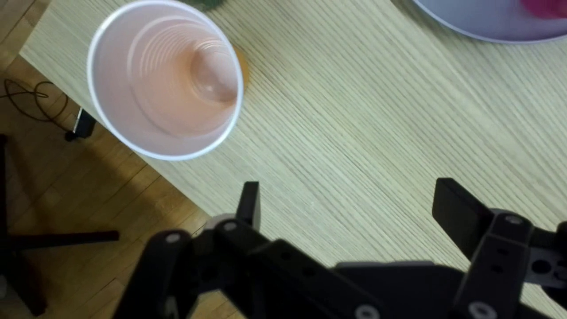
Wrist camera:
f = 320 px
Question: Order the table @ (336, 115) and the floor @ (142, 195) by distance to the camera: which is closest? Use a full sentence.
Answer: Between the table @ (336, 115) and the floor @ (142, 195), the one closer to the camera is the table.

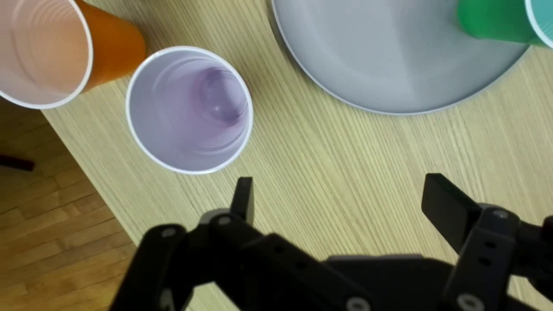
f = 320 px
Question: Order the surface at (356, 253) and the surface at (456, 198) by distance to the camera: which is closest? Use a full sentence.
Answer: Between the surface at (356, 253) and the surface at (456, 198), the one closer to the camera is the surface at (456, 198).

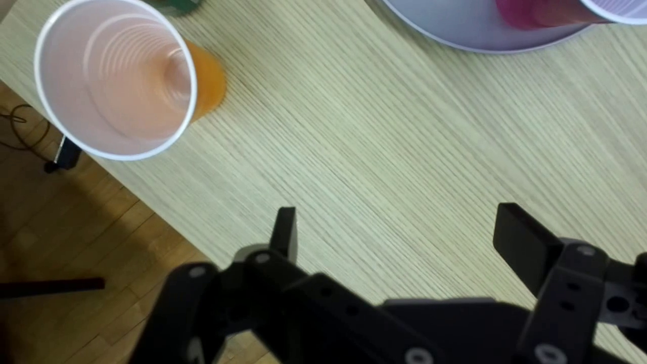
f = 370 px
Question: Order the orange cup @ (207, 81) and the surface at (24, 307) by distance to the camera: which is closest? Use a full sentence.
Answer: Between the orange cup @ (207, 81) and the surface at (24, 307), the one closer to the camera is the orange cup @ (207, 81).

